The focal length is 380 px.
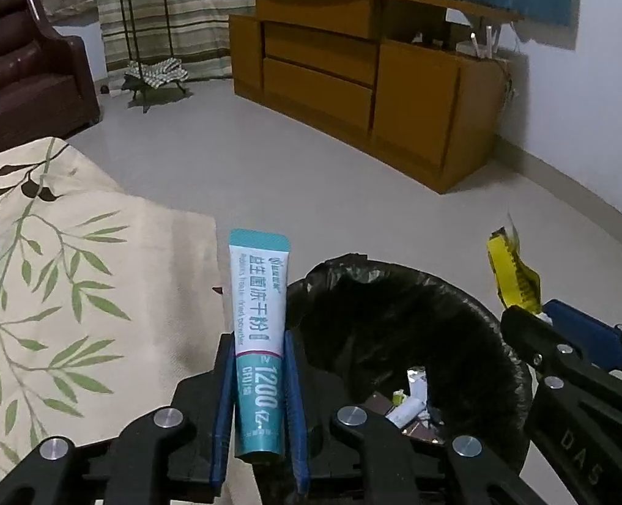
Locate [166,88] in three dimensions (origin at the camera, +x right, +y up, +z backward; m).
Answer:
(-0.908, 1.075, -2.140)

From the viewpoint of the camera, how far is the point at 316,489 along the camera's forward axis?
0.065 metres

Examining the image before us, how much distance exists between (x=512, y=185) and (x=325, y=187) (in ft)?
2.681

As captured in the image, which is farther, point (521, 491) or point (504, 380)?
point (504, 380)

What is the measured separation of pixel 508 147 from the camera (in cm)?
149.1

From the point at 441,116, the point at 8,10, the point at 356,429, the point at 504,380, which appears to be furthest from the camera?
the point at 8,10

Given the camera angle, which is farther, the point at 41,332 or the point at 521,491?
the point at 41,332

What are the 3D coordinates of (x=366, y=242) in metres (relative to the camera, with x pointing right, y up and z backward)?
(0.166, 0.030, -1.107)

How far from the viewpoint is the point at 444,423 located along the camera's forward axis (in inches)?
12.43

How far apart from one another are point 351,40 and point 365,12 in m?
0.153

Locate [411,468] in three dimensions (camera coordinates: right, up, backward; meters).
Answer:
(0.021, -0.042, -0.063)

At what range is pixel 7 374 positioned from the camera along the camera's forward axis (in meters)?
0.125

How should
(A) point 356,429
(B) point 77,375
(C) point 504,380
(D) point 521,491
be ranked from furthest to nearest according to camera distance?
(C) point 504,380 → (B) point 77,375 → (A) point 356,429 → (D) point 521,491

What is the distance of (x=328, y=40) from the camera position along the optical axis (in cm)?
131.3

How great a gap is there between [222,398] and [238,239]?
70 millimetres

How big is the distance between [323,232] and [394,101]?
1.838ft

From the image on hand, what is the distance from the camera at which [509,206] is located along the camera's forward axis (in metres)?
1.291

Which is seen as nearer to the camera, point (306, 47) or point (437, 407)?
point (437, 407)

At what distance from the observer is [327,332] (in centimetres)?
34.2

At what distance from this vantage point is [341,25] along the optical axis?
1.200 m

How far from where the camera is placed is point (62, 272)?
0.566 feet

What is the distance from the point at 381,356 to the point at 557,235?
1207 millimetres

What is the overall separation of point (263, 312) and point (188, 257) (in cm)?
11.2
